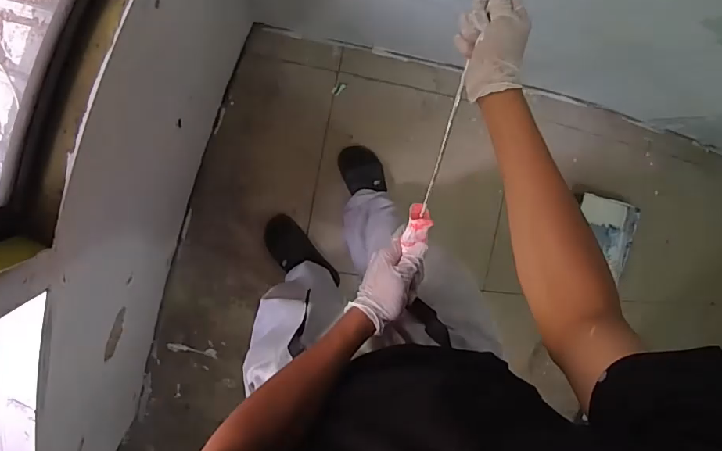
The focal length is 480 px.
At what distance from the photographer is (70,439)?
80.3cm

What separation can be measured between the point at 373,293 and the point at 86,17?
1.744 feet

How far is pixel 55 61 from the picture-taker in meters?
0.511

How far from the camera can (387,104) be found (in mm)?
1465

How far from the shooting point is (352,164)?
144.6 cm

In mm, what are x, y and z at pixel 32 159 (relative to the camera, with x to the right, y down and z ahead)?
(-445, -75, 533)

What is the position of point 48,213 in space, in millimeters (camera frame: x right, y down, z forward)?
(-437, -4, 569)

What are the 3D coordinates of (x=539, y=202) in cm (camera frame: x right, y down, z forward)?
(17.1, -2.0, 44.1)

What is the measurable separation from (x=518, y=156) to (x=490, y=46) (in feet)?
0.379

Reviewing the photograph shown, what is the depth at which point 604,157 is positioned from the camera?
1580 mm

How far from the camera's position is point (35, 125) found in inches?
20.47

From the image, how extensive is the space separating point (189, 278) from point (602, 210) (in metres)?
1.433

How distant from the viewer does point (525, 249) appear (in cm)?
45.6

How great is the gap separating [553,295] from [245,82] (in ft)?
3.881

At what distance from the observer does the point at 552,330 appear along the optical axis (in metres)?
0.429

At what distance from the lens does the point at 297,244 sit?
141.0 centimetres
